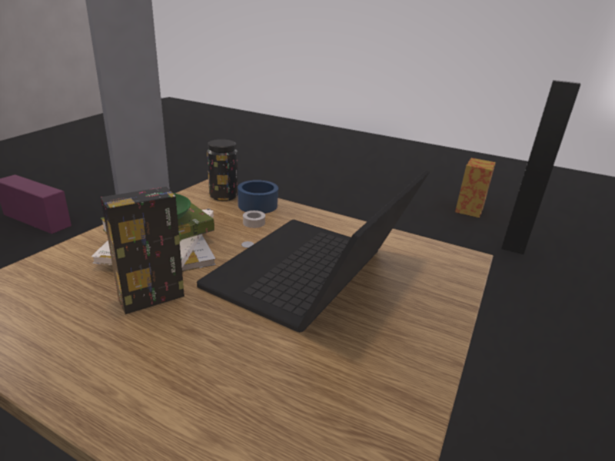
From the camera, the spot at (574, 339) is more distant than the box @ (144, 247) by 139.0 centimeters.
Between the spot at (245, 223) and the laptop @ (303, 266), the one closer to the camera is the laptop @ (303, 266).
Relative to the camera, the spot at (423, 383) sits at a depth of 55.6 centimeters.
